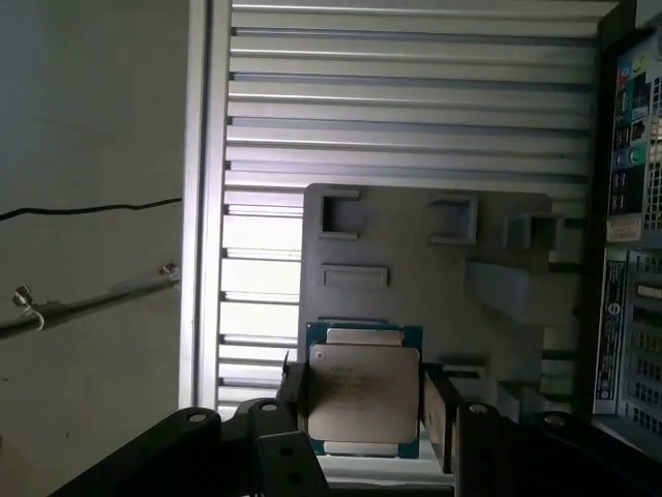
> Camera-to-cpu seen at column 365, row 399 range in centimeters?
15.7 centimeters
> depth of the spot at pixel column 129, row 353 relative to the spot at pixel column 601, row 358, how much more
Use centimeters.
89.6 centimeters
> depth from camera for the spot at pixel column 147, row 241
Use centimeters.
122.8 centimeters
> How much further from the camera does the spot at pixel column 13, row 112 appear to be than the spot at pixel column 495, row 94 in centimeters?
86.7 centimeters
